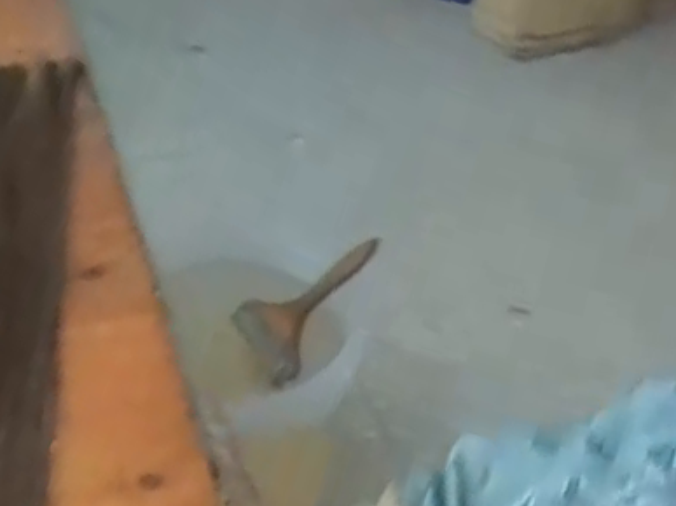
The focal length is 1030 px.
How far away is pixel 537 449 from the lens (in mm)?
322

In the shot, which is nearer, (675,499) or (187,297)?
(675,499)

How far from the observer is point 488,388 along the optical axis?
4.603 ft

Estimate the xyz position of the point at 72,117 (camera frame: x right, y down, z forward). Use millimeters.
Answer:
(-181, -92, 699)

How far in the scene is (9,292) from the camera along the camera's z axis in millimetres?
569

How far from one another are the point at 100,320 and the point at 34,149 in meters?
0.149

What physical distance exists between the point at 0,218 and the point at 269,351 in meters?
0.544

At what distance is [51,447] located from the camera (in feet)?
1.650

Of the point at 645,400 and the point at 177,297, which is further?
the point at 177,297

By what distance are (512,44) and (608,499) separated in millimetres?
1920

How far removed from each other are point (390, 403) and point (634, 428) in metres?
1.055

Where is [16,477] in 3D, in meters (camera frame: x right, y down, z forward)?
(-0.151, 0.105, 0.484)

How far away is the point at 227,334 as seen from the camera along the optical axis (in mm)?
1264

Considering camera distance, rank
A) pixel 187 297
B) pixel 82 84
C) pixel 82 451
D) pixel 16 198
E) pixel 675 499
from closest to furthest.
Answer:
pixel 675 499, pixel 82 451, pixel 16 198, pixel 82 84, pixel 187 297

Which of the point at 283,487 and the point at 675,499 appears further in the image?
the point at 283,487

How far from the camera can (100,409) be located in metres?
0.523

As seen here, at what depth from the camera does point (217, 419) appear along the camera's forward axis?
3.262ft

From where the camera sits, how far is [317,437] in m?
1.336

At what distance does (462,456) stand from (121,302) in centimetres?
30.0

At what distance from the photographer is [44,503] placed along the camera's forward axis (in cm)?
47.8

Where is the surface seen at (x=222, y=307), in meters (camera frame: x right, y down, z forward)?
(-0.142, 0.068, 1.265)

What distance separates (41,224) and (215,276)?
25.54 inches

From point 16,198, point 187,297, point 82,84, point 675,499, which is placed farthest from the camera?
point 187,297
